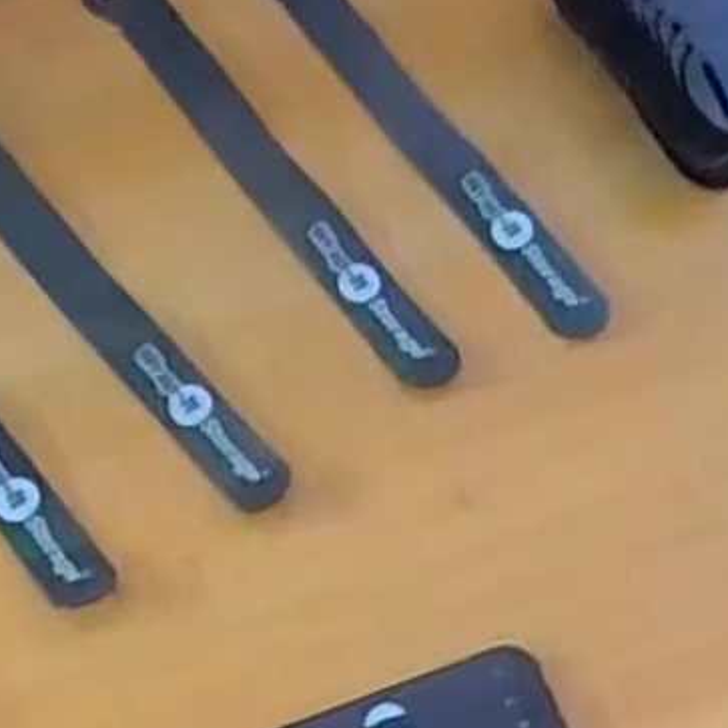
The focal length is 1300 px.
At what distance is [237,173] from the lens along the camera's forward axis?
0.434m

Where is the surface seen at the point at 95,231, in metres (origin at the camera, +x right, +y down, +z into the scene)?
(-0.088, -0.043, 0.424)

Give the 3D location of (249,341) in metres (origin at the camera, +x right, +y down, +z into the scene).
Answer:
(-0.036, -0.007, 0.405)

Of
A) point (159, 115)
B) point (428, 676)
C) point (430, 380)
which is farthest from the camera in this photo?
point (159, 115)

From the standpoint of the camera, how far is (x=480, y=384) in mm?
405

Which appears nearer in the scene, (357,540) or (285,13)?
(357,540)

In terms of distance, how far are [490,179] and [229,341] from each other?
0.105m

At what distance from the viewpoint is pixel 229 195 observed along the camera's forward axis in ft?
1.409

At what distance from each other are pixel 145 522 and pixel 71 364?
5.9 centimetres

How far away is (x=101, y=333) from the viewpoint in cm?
40.8

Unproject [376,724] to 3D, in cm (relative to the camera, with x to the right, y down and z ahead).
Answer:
(0.3, 9.8, 35.0)

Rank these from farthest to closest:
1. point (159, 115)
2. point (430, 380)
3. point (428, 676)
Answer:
point (159, 115) > point (430, 380) > point (428, 676)

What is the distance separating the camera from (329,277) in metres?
0.418

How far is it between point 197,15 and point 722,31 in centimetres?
18.1

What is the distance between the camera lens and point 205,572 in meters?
0.376

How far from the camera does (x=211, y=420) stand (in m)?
0.392

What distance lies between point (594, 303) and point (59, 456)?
0.562 ft

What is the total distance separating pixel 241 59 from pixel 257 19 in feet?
0.071

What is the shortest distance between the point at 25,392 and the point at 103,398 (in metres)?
0.025

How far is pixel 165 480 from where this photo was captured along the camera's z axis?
38.5 centimetres

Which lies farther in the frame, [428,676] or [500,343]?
[500,343]

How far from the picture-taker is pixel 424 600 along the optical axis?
1.211 feet
